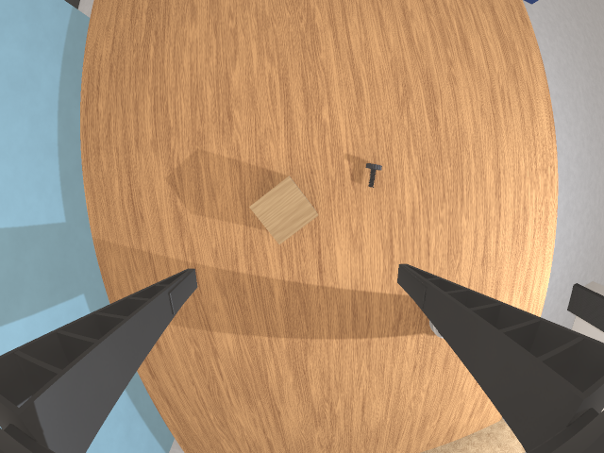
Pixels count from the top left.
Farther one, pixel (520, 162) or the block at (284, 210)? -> The more distant is pixel (520, 162).
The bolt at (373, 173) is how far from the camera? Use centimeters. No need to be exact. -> It's 39 centimeters away.
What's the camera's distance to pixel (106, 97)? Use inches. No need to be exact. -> Looks like 14 inches.
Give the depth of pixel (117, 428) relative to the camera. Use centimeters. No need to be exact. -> 44 centimeters.
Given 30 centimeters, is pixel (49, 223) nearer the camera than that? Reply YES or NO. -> NO
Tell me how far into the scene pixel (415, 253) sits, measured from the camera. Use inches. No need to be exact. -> Around 17 inches.
